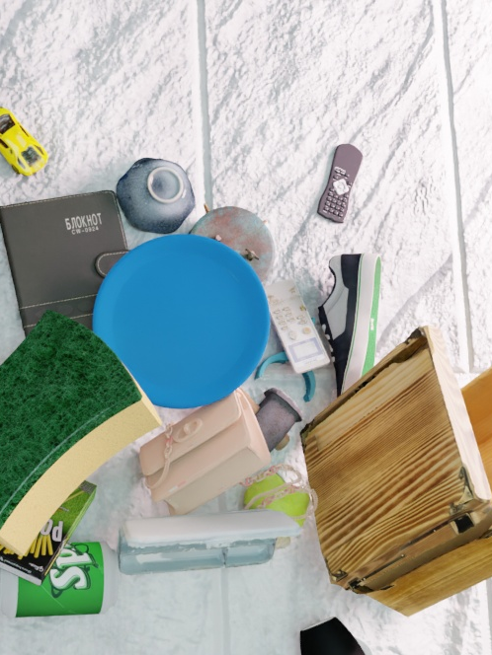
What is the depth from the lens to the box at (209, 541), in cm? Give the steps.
Edge pixels: (118, 546), (301, 532)
Real size across the view ~ 22.2 cm
Size in pixels = sqrt((301 - 118)**2 + (546 - 532)**2) = 184 px
Focal length ~ 910 px
Distance from the camera = focal length * real size / size in pixels = 910 * 22.2 / 184 = 109.8 cm
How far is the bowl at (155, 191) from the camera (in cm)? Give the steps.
Edge pixels: (115, 195), (194, 195)
Real size across the view ~ 10.7 cm
Size in pixels = 194 - 115 = 79 px
Distance from the camera = focal length * real size / size in pixels = 910 * 10.7 / 79 = 123.3 cm
